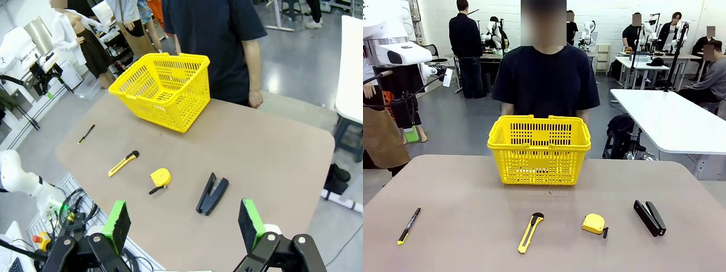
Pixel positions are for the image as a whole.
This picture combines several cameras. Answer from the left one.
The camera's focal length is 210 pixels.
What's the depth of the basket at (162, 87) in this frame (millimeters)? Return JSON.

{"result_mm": 944}

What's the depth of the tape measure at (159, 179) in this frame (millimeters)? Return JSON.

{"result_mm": 637}

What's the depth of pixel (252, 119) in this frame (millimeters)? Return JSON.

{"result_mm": 682}

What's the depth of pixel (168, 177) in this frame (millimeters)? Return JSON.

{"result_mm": 631}

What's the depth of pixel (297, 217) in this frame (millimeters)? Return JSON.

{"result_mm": 441}

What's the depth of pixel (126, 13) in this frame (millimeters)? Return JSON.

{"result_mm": 1781}

